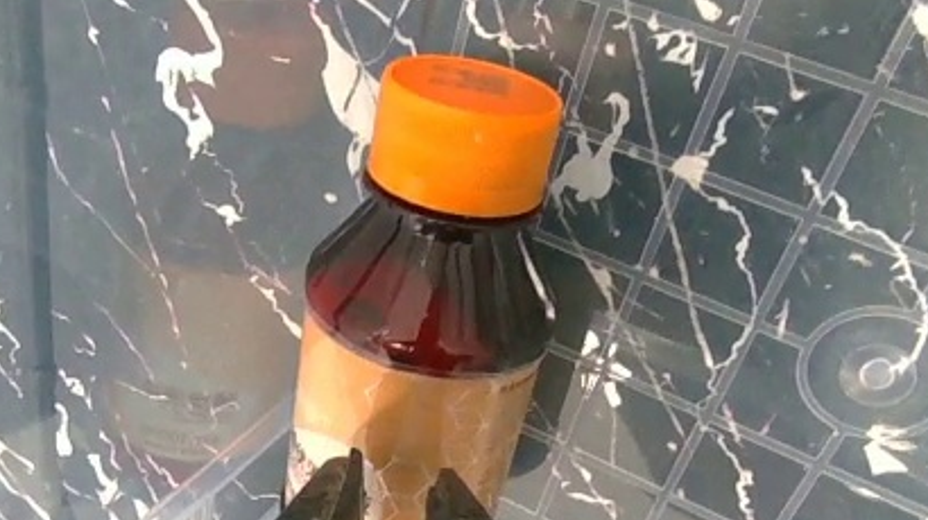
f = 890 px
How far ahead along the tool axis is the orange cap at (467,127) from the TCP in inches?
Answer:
1 inch
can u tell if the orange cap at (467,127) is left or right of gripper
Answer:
right
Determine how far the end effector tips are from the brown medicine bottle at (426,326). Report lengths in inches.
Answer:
1 inch
